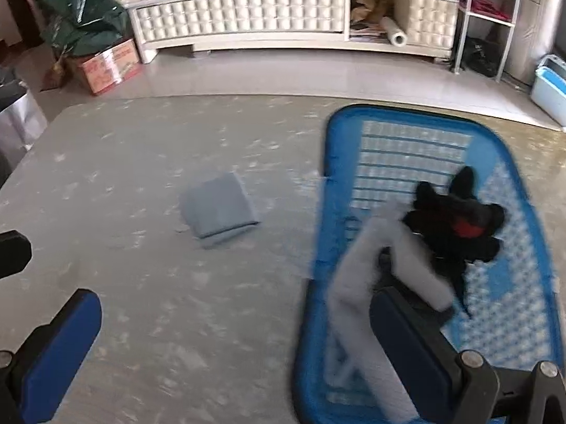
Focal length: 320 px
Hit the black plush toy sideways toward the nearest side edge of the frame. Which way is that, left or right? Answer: Right
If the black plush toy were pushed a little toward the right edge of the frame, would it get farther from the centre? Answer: Yes
